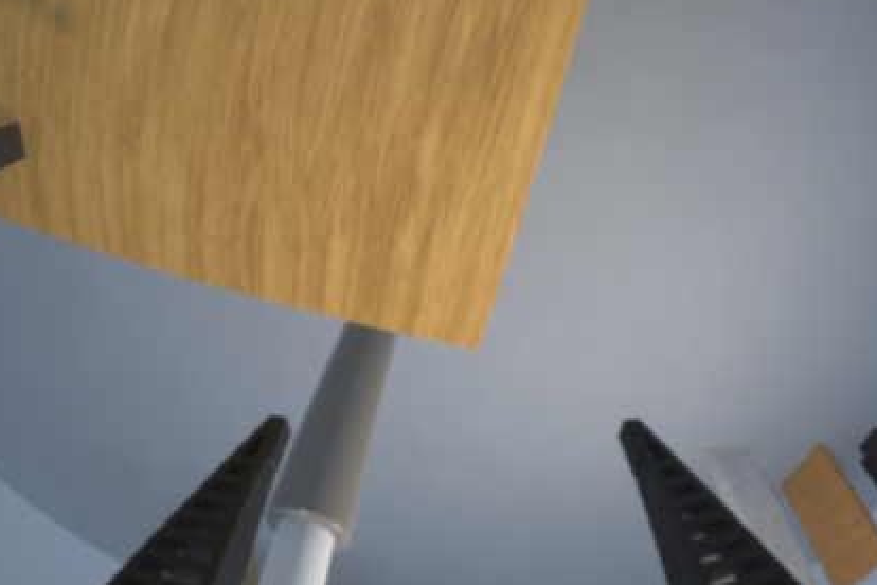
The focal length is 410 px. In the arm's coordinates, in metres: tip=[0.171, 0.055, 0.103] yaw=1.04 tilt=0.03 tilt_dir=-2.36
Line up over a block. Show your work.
Block: at (13, 155)
Spot straight below the gripper: (461, 257)
Gap right in the image ~ -0.354 m
Gap up in the image ~ 0.094 m
Image right, in the arm's axes = (cos(yaw), sin(yaw)) = (cos(1.04), sin(1.04)) = (0.506, 0.862)
Image up, in the arm's axes = (-sin(yaw), cos(yaw)) = (-0.862, 0.506)
Move = gap right * image right + gap up * image up = -0.354 * (0.506, 0.862) + 0.094 * (-0.862, 0.506) = (-0.260, -0.258) m
Goal = tip + move = (0.171, 0.055) + (-0.260, -0.258) = (-0.089, -0.203) m
Distance to move = sqrt((-0.260)**2 + (-0.258)**2) = 0.366 m
Already lined up (within 0.02 m)? 0.366 >= 0.02, so no
